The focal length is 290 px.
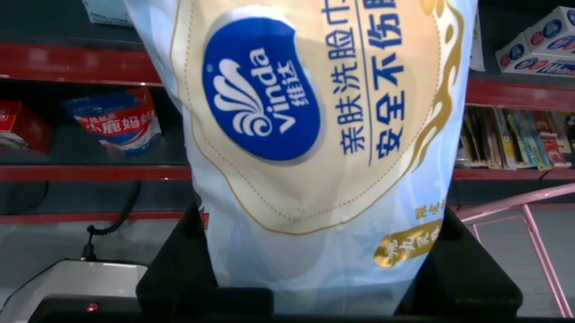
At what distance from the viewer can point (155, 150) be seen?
0.699 metres

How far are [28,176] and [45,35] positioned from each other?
519 mm

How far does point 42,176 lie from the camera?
66.1 cm

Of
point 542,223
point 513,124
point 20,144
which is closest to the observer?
point 20,144

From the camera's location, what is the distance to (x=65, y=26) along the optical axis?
30.2cm

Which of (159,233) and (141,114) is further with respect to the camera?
(159,233)

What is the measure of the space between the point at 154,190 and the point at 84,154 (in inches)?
15.61

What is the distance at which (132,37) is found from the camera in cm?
31.3

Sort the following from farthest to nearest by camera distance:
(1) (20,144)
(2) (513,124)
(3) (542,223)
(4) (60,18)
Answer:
1. (3) (542,223)
2. (2) (513,124)
3. (1) (20,144)
4. (4) (60,18)

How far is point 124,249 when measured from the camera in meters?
1.020

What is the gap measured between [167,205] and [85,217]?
0.270 m

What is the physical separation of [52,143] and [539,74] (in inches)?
36.31

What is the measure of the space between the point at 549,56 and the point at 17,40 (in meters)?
0.612

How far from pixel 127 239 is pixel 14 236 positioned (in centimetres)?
35.2

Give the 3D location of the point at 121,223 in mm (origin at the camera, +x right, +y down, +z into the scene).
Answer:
(-568, 222, 1001)

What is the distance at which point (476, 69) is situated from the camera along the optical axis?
373mm

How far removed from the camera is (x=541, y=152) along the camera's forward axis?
88.7 cm

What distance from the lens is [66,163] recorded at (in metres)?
0.654

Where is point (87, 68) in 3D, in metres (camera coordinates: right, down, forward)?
(-0.215, -0.098, 0.313)

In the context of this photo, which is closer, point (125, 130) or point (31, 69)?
point (31, 69)

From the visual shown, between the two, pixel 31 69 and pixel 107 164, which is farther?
pixel 107 164

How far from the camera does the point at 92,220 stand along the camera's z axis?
100.6 cm

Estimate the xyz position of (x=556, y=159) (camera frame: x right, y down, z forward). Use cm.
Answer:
(82.8, 0.0, 89.6)
